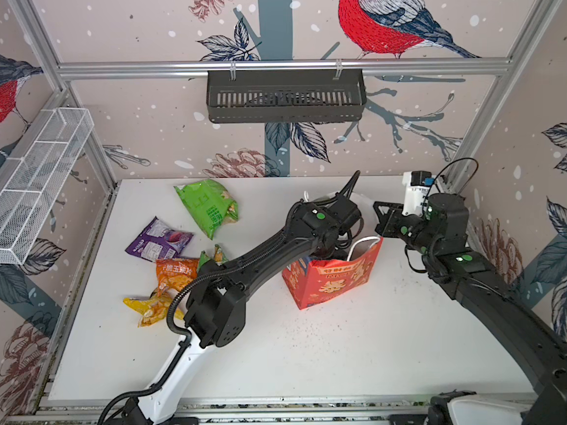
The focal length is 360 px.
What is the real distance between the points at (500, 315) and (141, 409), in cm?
60.8
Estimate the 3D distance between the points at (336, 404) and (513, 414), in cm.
39.1
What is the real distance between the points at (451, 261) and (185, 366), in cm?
47.6
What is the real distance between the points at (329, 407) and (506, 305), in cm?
47.0
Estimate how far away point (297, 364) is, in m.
0.85
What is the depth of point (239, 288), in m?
0.55
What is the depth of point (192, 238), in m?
1.05
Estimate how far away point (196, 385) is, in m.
0.82
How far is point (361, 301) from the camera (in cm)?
94.1
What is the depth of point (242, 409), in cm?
80.4
